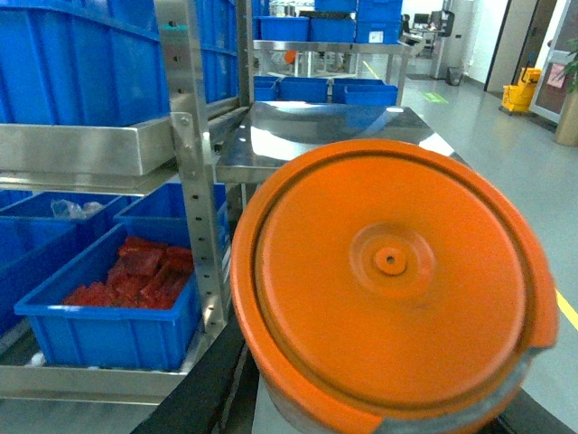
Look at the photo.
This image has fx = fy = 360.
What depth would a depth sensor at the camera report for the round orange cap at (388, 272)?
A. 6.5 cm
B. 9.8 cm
A
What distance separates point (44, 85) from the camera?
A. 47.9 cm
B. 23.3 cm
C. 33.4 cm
A
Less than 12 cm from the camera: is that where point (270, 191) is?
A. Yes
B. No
A
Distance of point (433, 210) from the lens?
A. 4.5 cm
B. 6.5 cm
B
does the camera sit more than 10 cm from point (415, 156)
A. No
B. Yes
A
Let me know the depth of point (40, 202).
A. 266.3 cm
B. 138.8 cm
B
